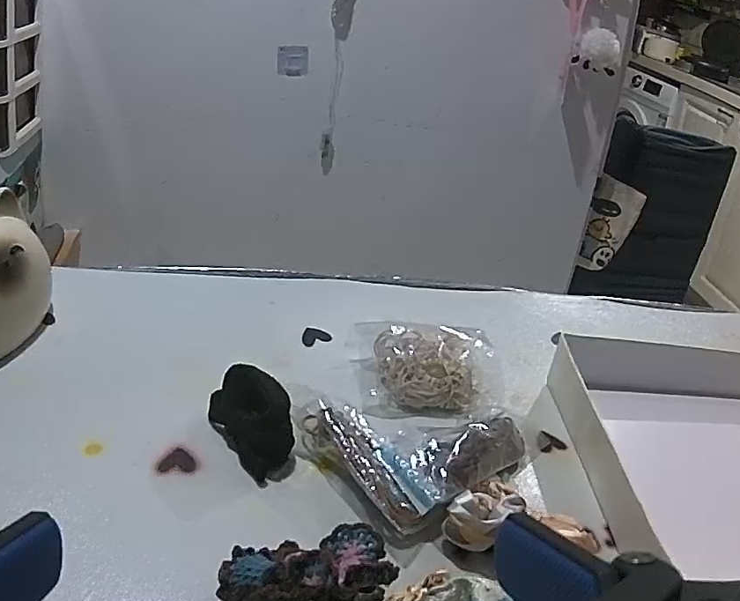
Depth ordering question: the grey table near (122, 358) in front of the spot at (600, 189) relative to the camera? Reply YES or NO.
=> YES
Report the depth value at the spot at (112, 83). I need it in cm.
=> About 110.5 centimetres
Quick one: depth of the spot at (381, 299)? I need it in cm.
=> About 66.6 centimetres
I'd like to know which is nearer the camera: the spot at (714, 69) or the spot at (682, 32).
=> The spot at (714, 69)
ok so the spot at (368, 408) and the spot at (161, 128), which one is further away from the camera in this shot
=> The spot at (161, 128)
